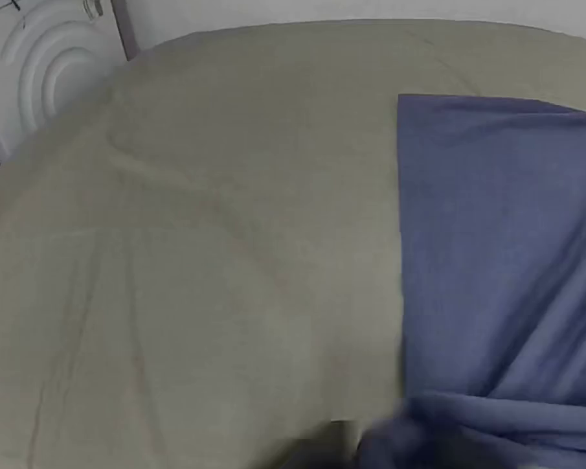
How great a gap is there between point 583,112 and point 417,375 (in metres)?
0.375

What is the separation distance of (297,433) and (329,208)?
160 mm

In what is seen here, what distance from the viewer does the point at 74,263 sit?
29.0cm

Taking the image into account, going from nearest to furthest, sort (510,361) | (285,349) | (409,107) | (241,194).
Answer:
(510,361) → (285,349) → (241,194) → (409,107)

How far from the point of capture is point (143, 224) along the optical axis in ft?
0.997

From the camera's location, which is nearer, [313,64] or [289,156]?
[289,156]

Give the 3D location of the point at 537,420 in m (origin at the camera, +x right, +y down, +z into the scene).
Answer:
(0.097, 0.077, 0.113)

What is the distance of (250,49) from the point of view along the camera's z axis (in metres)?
0.719

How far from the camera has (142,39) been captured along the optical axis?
1.177 metres

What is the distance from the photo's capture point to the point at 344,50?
60.8 cm

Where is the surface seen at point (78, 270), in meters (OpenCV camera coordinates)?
(-0.183, 0.024, 0.282)

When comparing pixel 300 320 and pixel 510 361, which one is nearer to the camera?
pixel 510 361

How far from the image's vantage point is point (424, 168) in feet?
0.937

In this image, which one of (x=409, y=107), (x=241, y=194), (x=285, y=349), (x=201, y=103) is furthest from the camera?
(x=201, y=103)

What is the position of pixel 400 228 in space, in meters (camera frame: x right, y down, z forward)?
(0.072, -0.005, 0.240)

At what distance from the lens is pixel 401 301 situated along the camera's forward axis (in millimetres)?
197

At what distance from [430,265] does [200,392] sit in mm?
152

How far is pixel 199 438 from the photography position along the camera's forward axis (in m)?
0.165

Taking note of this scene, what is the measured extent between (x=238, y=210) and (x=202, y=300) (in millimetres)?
84

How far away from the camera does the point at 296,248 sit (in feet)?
0.802

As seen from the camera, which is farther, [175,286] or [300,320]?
[175,286]

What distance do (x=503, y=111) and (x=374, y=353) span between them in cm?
31.2

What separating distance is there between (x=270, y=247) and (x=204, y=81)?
44.8 cm
